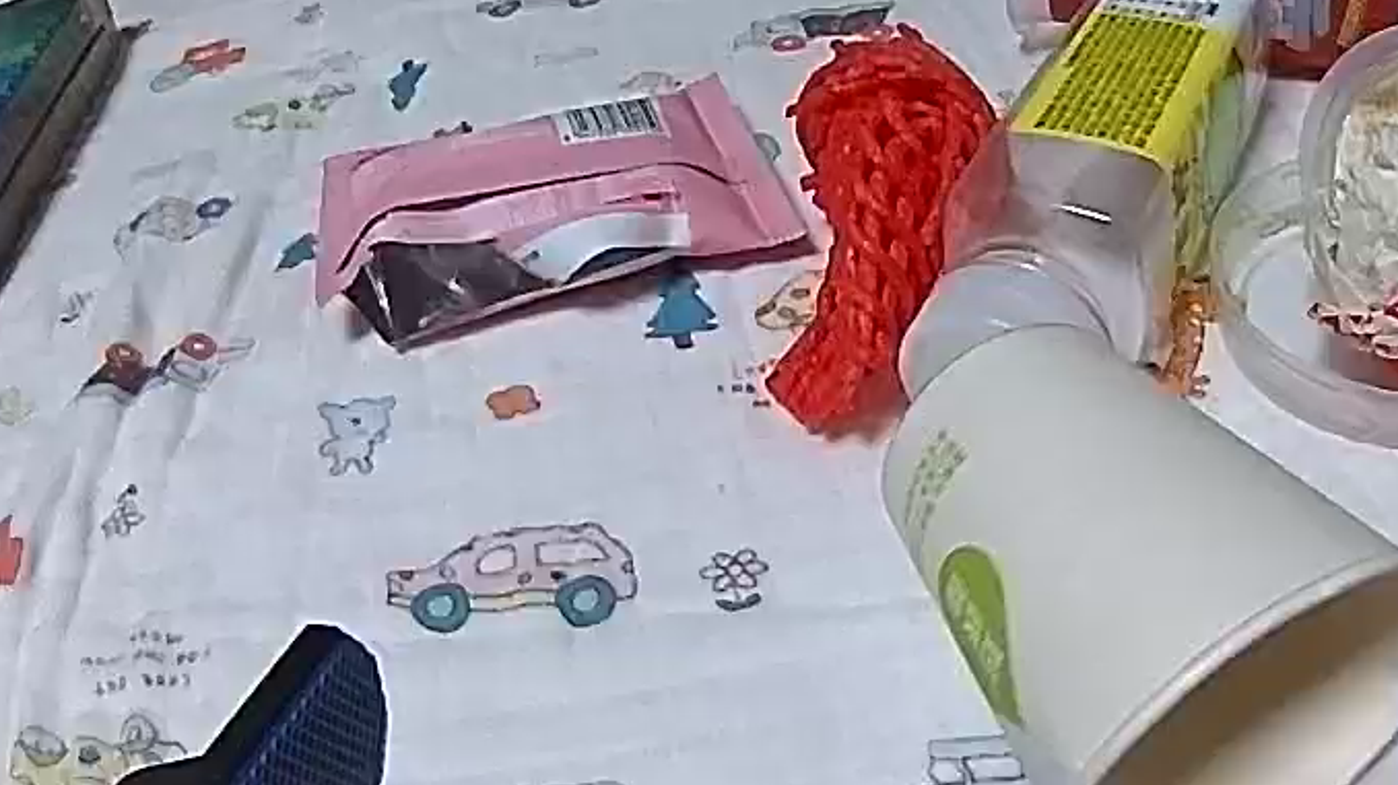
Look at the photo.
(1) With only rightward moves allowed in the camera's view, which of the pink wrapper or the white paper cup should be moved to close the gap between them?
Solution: the pink wrapper
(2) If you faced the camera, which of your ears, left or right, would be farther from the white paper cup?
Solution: right
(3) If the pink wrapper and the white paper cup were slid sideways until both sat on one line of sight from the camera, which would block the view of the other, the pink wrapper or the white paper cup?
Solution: the white paper cup
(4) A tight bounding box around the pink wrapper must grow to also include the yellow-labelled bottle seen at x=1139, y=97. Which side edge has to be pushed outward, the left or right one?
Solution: right
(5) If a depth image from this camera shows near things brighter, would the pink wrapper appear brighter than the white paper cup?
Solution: no
